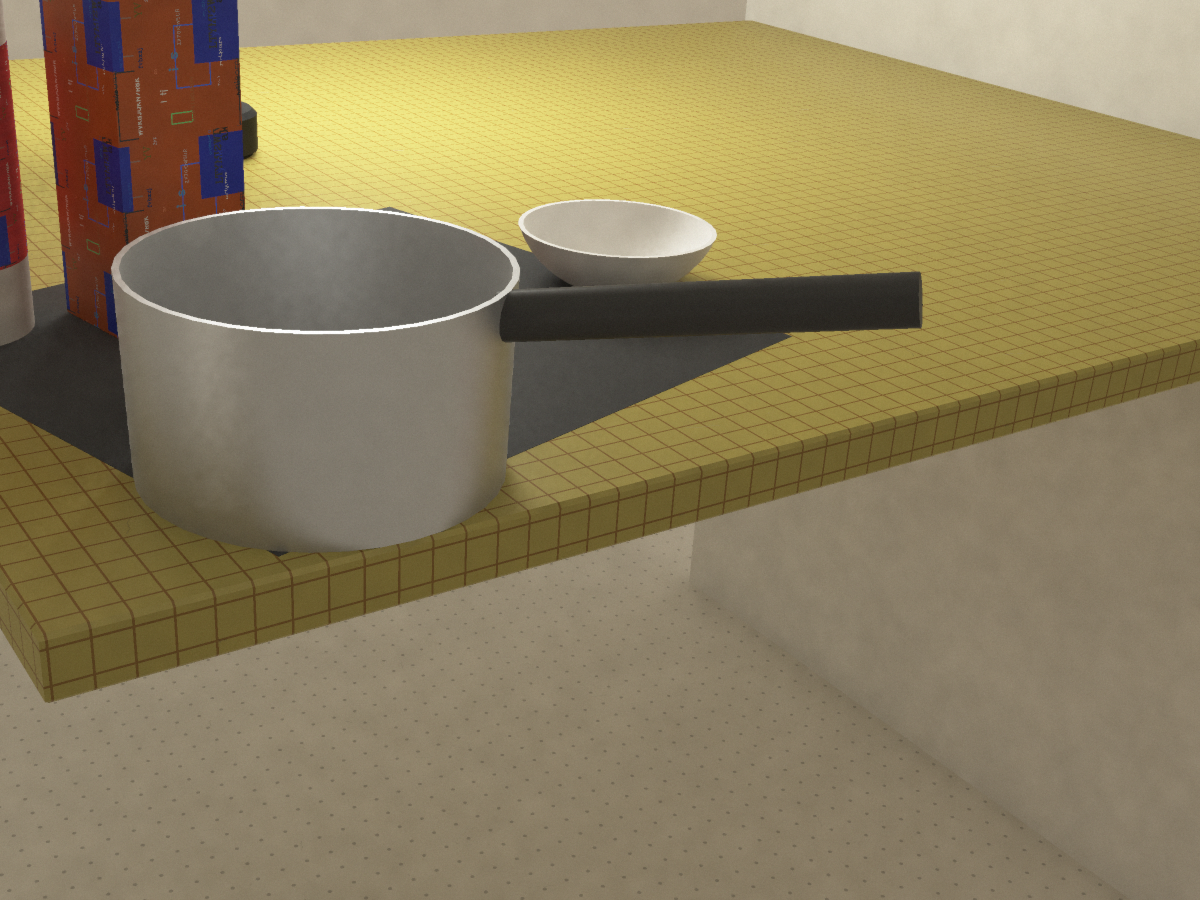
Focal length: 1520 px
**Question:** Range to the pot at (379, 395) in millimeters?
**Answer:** 588

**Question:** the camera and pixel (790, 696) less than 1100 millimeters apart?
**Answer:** No

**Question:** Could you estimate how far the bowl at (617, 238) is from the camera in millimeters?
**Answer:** 980

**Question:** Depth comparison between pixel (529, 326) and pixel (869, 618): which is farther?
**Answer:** pixel (869, 618)

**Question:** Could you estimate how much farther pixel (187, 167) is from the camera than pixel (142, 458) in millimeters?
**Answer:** 156

